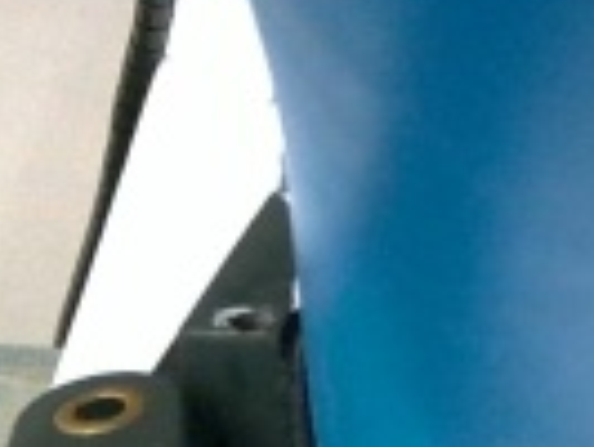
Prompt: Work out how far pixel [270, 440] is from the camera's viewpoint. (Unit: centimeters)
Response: 8.2 cm

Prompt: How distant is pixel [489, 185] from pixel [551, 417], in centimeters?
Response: 1.6 cm

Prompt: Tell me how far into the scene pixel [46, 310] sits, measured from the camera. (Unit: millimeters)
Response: 1143 mm

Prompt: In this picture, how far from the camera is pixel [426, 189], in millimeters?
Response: 51 mm

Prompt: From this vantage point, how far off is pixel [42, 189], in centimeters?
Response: 127.8 cm

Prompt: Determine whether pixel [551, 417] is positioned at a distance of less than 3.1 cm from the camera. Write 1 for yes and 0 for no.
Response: 0

